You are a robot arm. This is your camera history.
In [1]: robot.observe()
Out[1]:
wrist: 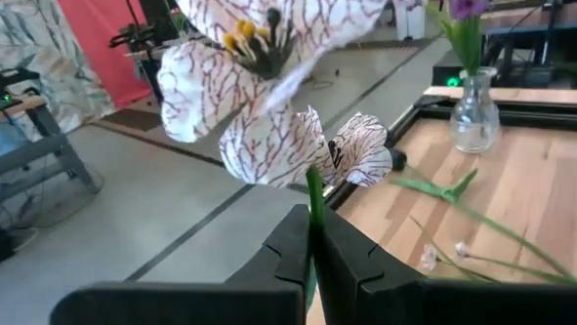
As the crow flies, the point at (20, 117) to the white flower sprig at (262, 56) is 3.3 metres.
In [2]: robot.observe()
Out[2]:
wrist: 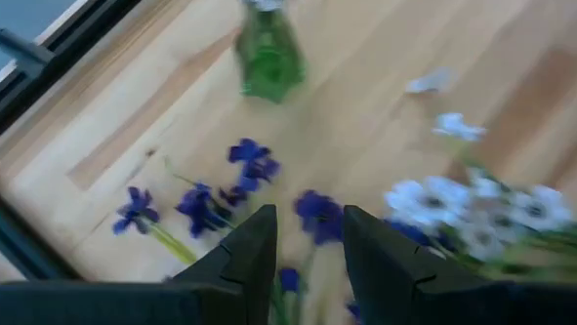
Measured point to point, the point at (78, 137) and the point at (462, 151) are 0.3 metres apart.
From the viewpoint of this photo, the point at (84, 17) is 0.3 metres away.
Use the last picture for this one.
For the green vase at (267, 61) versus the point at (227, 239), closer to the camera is the point at (227, 239).
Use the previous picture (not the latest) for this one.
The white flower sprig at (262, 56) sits 0.1 metres from the camera.
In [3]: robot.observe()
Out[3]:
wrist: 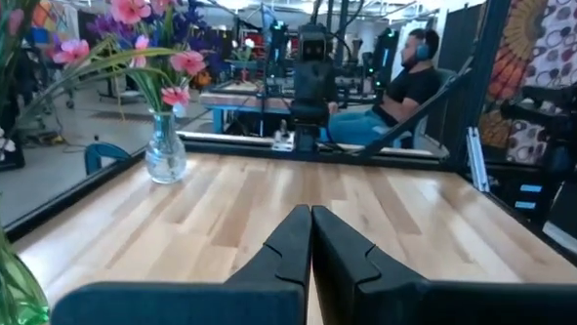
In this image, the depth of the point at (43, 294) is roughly 0.3 metres.
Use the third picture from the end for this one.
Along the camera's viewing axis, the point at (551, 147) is 0.5 metres out.
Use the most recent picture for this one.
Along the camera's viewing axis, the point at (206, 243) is 0.4 metres out.
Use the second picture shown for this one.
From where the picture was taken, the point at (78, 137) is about 0.3 metres away.
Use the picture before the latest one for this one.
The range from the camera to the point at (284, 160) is 0.3 metres.
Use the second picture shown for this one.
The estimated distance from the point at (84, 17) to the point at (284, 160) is 0.2 metres.
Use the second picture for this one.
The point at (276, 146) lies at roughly 0.3 metres from the camera.
